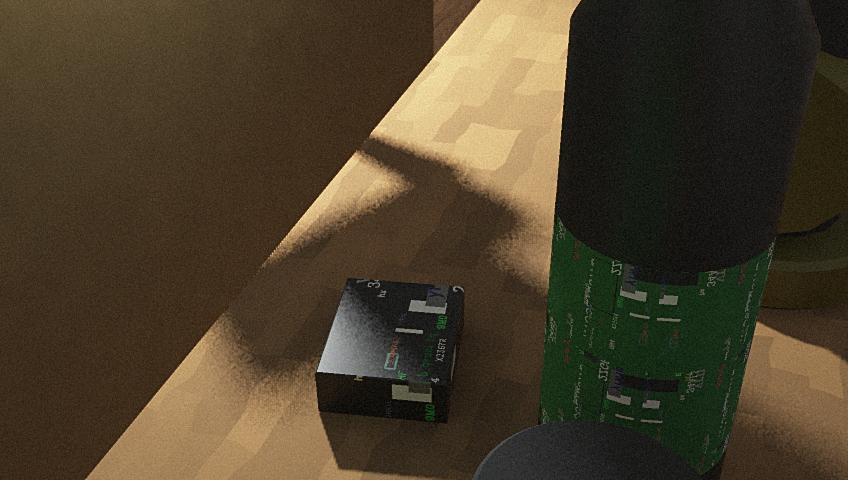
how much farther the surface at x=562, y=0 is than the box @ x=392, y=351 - 0.494 metres
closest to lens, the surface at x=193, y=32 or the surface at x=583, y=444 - The surface at x=583, y=444
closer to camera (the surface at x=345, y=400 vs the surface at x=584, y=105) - The surface at x=584, y=105
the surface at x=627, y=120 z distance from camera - 0.341 metres
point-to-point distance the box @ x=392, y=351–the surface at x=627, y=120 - 0.225 metres
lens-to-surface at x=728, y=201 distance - 0.350 metres
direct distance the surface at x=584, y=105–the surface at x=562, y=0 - 0.696 metres
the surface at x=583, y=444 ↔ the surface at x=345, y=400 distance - 0.201 metres
